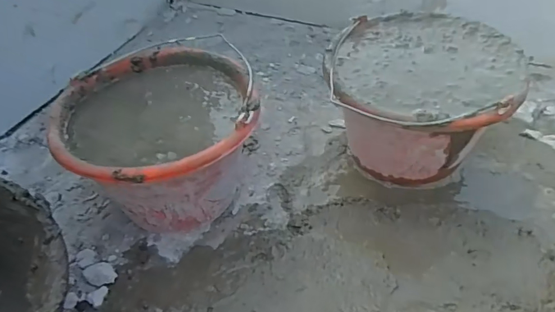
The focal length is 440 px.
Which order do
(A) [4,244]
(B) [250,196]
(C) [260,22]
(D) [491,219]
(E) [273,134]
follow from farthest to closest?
(C) [260,22] > (E) [273,134] > (B) [250,196] > (D) [491,219] > (A) [4,244]

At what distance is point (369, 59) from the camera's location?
0.57 m

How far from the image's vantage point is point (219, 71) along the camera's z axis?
1.936ft

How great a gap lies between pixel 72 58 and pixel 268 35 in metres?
0.40

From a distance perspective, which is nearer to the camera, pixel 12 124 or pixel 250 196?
pixel 250 196

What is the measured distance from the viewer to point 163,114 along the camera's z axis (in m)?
0.53

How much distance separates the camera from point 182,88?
22.31 inches

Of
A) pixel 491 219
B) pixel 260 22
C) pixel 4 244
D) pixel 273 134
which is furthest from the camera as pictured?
pixel 260 22

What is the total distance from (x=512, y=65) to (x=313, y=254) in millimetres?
336

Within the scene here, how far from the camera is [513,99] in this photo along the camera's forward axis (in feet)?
1.57

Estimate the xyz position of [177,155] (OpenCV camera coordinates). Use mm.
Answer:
(-110, -1, 479)

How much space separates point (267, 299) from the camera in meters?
0.49

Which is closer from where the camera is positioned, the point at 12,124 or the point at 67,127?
the point at 67,127

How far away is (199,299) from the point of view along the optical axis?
0.49 meters

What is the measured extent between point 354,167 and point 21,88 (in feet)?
1.95

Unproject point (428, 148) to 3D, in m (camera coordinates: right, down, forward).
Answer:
(0.182, -0.009, 0.526)

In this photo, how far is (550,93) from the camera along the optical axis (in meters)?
0.74

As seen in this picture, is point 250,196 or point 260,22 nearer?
point 250,196

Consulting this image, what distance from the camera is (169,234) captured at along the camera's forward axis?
574mm

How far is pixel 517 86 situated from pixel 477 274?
0.22m

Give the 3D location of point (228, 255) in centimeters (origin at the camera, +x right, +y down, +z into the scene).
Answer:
(-6.0, 12.3, 53.7)

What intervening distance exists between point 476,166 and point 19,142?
72.7cm
